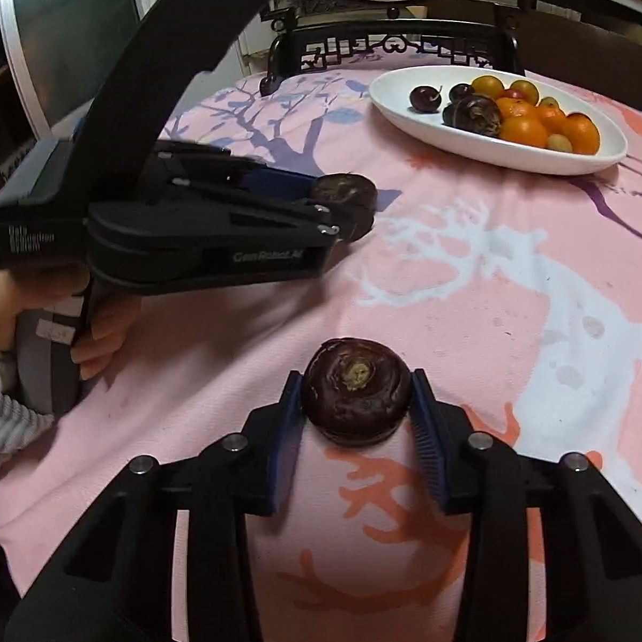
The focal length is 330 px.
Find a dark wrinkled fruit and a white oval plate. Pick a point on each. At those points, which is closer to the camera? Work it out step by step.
Dark wrinkled fruit: at (356, 390), depth ≈ 10.8 cm
White oval plate: at (389, 90), depth ≈ 28.9 cm
Compare the depths: 10.8 < 28.9
Closer: dark wrinkled fruit
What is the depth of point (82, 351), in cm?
11.0
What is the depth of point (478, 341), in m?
0.137
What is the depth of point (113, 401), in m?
0.127
